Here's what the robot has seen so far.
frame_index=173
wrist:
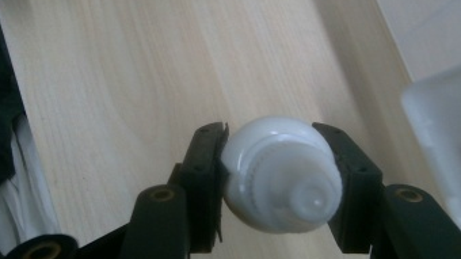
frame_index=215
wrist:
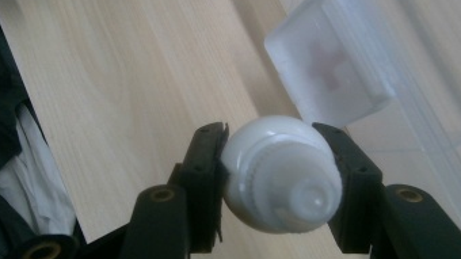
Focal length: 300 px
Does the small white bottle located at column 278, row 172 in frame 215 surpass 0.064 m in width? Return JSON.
{"result": false}
